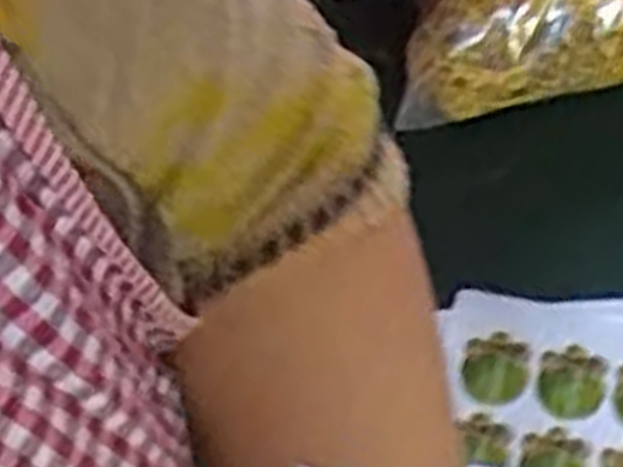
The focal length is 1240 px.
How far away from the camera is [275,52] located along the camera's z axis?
362mm

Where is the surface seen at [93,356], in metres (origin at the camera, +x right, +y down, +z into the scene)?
(-0.051, 0.029, 0.306)

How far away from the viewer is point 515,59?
63.2 cm

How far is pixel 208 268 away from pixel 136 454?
0.221 ft

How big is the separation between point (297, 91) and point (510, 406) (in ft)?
0.889

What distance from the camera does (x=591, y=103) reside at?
66.3 centimetres

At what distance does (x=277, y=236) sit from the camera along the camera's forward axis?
14.72 inches

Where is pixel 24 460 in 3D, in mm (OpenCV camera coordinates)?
(-63, 51, 287)

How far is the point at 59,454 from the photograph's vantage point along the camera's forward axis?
0.978 feet

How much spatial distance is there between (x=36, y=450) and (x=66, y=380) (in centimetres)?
1.8

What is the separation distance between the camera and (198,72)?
326 mm

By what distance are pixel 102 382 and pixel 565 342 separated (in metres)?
0.337

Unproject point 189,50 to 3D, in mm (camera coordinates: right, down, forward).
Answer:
(-30, -46, 320)

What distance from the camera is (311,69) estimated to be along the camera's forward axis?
1.242 ft

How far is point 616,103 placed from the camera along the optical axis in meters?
0.666

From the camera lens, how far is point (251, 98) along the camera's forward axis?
13.93 inches

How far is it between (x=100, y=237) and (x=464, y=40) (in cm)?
34.9

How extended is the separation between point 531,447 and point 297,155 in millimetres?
265
